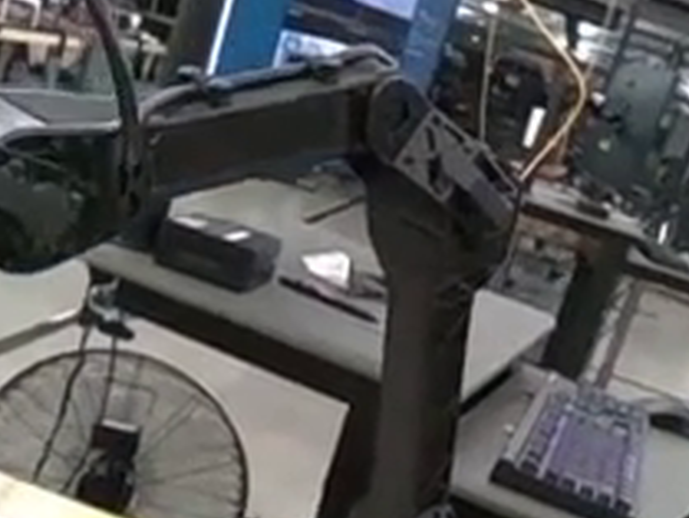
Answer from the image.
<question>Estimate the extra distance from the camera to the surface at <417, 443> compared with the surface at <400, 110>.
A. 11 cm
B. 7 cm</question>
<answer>A. 11 cm</answer>
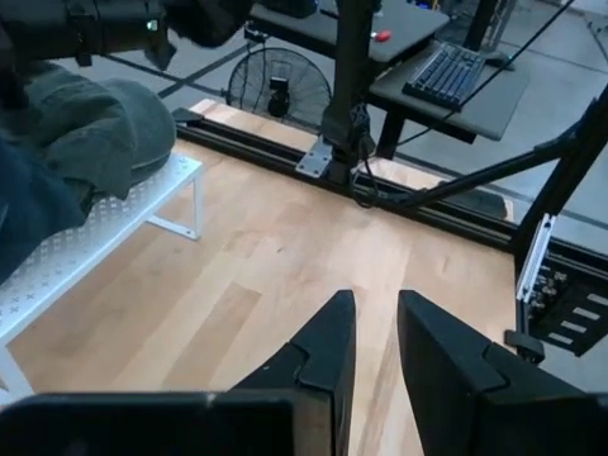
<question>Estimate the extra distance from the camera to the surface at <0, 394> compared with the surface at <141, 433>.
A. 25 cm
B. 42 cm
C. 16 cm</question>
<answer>B. 42 cm</answer>
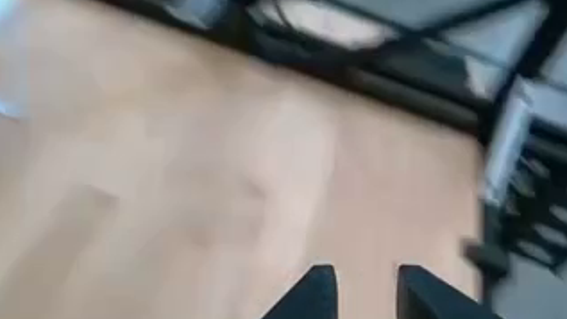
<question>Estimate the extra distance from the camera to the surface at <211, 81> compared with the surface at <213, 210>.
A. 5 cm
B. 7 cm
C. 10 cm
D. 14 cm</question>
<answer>D. 14 cm</answer>
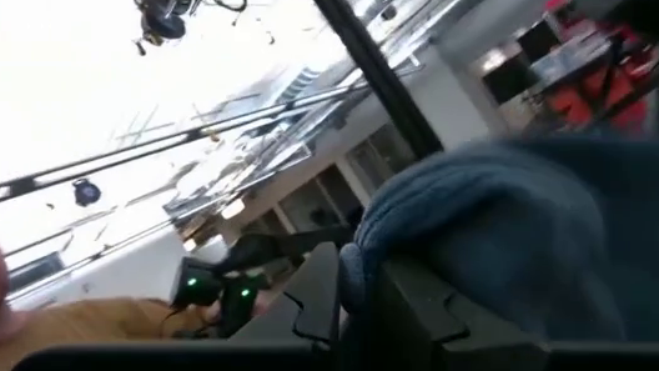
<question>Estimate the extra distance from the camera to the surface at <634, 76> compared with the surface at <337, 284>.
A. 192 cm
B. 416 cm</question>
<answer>A. 192 cm</answer>
